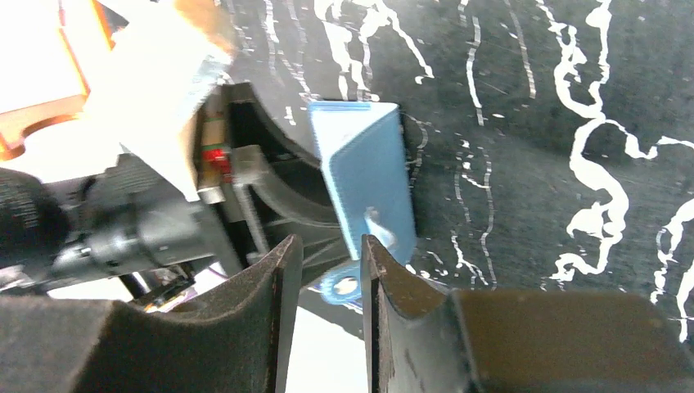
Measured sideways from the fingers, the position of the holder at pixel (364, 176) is 1.8 cm right.
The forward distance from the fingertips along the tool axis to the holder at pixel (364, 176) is 5.2 cm.
